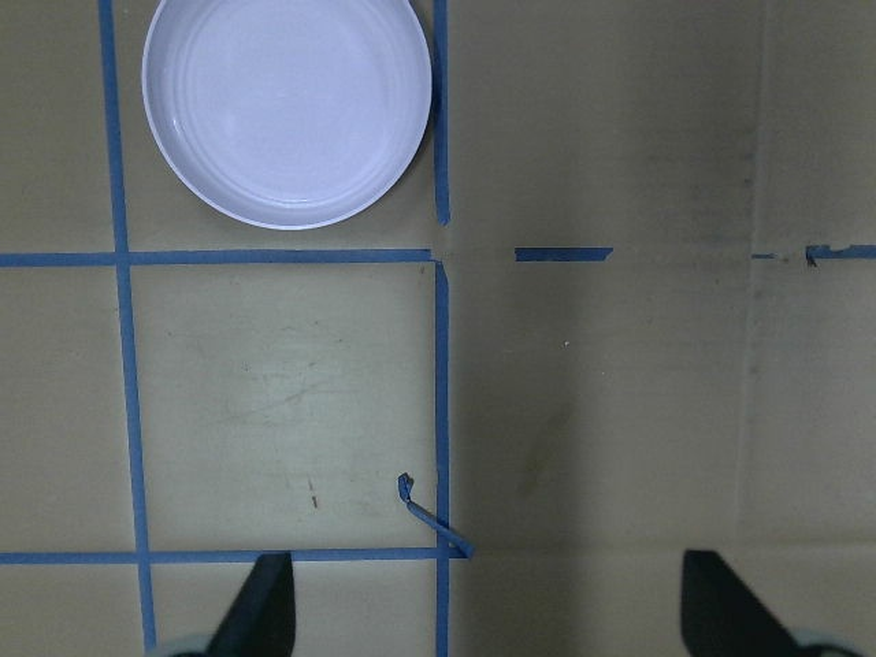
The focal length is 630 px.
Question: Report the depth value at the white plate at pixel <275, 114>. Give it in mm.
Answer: 460 mm

